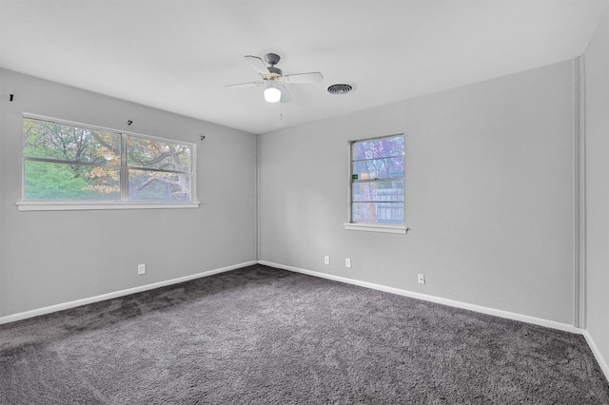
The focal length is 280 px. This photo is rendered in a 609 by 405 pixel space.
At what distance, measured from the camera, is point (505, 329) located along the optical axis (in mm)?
2561

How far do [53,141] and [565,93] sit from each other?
5.12 meters

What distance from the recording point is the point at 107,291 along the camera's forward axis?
3387 millimetres

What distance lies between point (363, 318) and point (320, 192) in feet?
6.82

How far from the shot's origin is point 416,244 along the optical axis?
3.42 metres

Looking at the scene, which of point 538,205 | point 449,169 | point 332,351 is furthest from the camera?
point 449,169

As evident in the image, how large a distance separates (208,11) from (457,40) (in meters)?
1.88

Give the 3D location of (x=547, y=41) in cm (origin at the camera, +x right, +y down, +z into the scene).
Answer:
(193, -128, 223)

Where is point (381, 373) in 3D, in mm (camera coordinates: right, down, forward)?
(527, 1176, 1936)

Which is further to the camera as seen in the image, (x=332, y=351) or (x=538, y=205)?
(x=538, y=205)

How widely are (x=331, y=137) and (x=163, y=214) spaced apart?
267 centimetres

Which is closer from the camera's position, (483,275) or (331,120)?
(483,275)

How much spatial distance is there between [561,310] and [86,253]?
4891mm

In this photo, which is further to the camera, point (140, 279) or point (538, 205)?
point (140, 279)

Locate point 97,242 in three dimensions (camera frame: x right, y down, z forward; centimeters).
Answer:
(-244, 48, 331)

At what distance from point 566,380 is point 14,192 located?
484cm

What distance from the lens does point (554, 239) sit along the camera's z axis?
2582 millimetres

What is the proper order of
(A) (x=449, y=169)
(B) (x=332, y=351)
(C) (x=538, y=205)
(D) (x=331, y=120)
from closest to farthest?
1. (B) (x=332, y=351)
2. (C) (x=538, y=205)
3. (A) (x=449, y=169)
4. (D) (x=331, y=120)

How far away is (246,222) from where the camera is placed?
16.7 ft

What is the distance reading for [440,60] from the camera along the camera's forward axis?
99.8 inches

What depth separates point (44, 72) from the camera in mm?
2783

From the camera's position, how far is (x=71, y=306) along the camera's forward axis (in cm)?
310

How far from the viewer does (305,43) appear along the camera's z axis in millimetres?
2262
